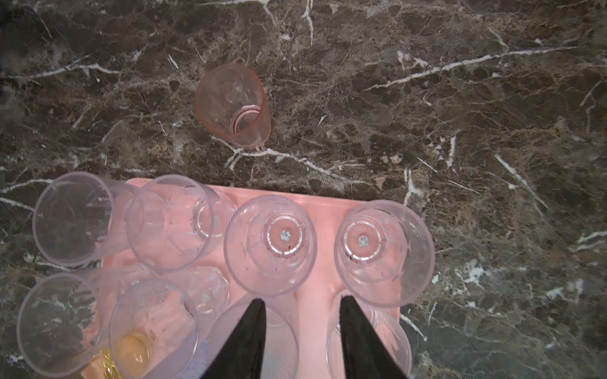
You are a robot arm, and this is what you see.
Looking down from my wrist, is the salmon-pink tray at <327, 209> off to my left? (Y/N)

N

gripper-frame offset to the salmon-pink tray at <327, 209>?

3.4 cm to the right, then 6.0 cm down, then 17.2 cm forward

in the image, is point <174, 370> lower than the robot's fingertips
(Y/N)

Y

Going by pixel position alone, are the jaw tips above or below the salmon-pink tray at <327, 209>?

below

